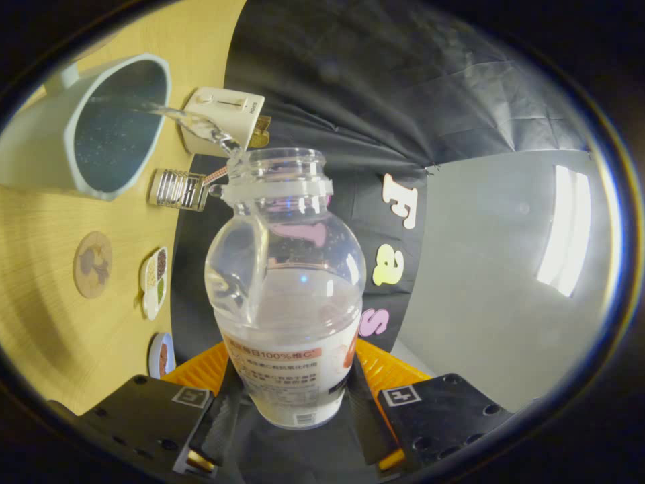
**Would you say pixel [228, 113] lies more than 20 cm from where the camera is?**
yep

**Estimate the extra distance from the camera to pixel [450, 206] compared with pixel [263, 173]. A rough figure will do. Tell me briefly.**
Roughly 136 cm.

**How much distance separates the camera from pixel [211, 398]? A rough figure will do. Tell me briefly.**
6 cm, roughly.

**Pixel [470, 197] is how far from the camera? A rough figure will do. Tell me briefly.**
Estimated at 131 cm.

